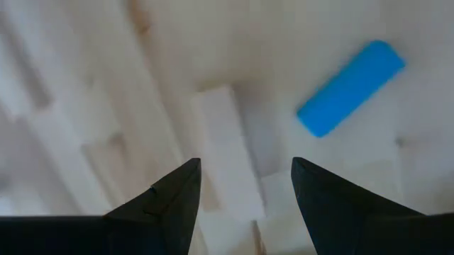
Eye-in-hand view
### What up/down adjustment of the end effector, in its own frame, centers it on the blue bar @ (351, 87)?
Up 0.028 metres

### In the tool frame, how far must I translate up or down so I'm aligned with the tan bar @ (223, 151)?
Down 0.031 metres

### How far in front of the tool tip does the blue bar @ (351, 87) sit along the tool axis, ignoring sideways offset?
0.069 metres

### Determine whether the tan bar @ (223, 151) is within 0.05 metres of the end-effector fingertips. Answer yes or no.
No

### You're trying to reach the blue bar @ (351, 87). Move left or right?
Right

